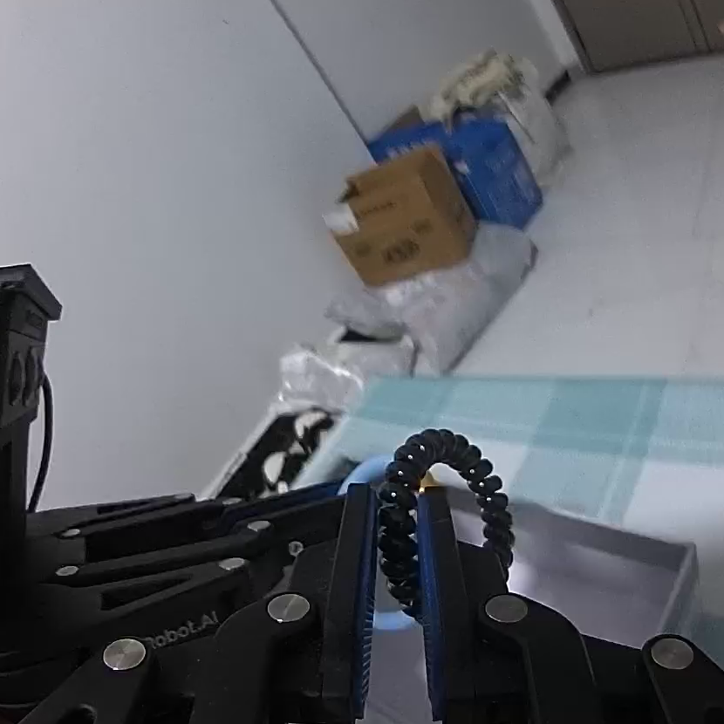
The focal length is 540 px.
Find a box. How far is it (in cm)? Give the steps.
Position in the image: (399, 221)
Opposite edges: (341, 248), (460, 194)
Apparent size = √((460 − 341)² + (248 − 194)²) = 131 px
Physical size ≈ 29.2 cm
Distance from the camera = focal length × physical size / apparent size = 540 × 29.2 / 131 = 120.4 cm
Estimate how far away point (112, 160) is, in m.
0.878
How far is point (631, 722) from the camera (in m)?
0.057
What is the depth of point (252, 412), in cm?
115.0
